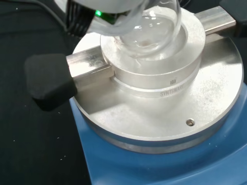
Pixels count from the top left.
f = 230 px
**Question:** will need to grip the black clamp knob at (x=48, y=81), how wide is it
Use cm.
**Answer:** Roughly 3.0 cm.

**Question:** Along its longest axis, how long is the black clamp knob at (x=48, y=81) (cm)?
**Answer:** I make the black clamp knob at (x=48, y=81) about 4.2 cm.

